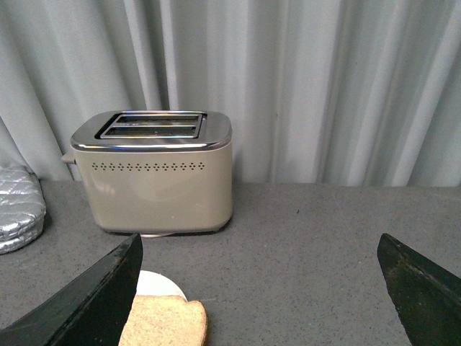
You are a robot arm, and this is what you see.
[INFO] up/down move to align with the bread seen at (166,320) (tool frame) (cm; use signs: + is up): -26
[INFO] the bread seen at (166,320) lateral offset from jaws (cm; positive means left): +9
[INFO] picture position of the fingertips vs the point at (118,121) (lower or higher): lower
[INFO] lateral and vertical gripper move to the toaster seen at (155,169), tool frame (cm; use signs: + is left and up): (+12, -14)
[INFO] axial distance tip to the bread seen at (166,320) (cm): 14
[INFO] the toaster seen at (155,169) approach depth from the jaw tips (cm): 30
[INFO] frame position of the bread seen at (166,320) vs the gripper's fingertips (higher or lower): lower
